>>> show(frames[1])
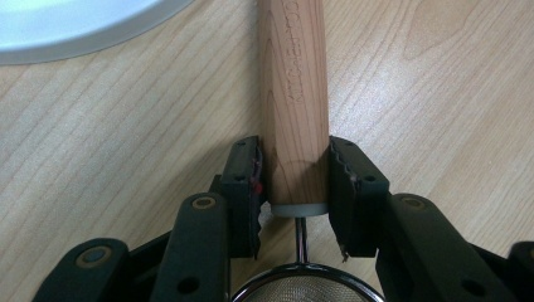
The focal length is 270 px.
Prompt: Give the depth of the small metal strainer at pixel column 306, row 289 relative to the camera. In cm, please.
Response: about 8.7 centimeters

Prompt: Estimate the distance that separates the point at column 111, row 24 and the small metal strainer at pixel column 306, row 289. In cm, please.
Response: about 10.8 centimeters

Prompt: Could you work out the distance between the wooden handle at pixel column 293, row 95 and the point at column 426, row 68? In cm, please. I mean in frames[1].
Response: about 7.7 centimeters

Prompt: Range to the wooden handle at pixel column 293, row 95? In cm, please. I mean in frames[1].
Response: about 8.3 centimeters

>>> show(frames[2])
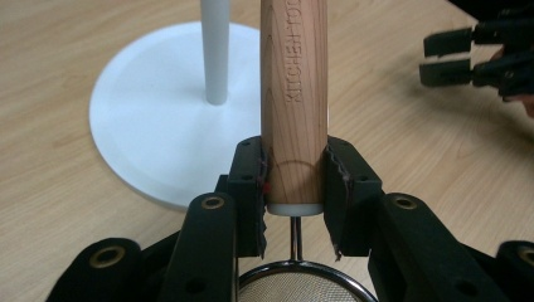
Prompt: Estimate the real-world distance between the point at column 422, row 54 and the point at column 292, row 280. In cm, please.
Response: about 35.7 centimeters

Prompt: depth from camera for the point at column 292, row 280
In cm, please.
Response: about 8.9 centimeters

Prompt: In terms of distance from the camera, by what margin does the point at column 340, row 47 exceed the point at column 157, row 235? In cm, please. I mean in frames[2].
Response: about 13.0 centimeters

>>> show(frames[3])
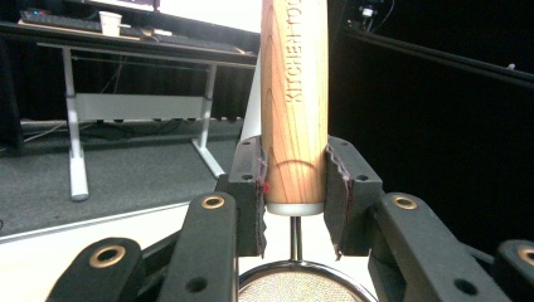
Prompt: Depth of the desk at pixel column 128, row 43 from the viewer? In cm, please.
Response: about 89.9 centimeters

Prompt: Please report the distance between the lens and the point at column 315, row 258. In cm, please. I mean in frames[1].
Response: about 11.5 centimeters

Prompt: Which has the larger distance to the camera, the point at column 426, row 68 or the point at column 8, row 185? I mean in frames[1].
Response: the point at column 426, row 68

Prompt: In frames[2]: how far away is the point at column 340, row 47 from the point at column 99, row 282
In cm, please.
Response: about 33.7 centimeters

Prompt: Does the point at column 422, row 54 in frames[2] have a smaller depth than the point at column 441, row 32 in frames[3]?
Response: yes

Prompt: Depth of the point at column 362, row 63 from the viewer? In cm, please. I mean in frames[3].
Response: about 125.0 centimeters

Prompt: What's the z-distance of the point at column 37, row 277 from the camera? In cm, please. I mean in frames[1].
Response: about 9.9 centimeters

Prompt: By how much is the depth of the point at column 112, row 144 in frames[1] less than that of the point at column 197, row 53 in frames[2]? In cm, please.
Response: 17.1 centimeters

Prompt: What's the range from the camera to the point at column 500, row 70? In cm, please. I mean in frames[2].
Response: about 21.9 centimeters

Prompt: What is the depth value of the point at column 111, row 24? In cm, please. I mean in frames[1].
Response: about 9.1 centimeters

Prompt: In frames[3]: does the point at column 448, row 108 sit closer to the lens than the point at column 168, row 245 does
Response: no

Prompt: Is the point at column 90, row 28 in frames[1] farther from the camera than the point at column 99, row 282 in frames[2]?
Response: yes

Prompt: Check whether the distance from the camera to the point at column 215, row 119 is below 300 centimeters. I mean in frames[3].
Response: yes

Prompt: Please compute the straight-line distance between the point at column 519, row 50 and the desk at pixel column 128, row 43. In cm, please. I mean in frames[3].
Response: about 125.3 centimeters

